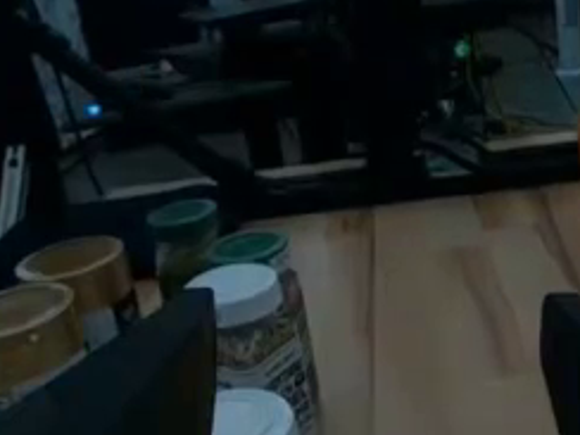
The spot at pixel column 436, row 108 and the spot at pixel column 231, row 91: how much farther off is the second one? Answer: Around 17.9 in
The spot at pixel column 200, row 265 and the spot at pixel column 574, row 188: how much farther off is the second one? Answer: Around 12.1 in
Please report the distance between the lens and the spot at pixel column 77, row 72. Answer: Around 30.4 in
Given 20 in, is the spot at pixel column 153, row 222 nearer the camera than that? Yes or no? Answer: Yes
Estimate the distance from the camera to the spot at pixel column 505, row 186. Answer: Around 29.5 in
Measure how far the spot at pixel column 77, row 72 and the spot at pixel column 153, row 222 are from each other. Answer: Around 16.2 in
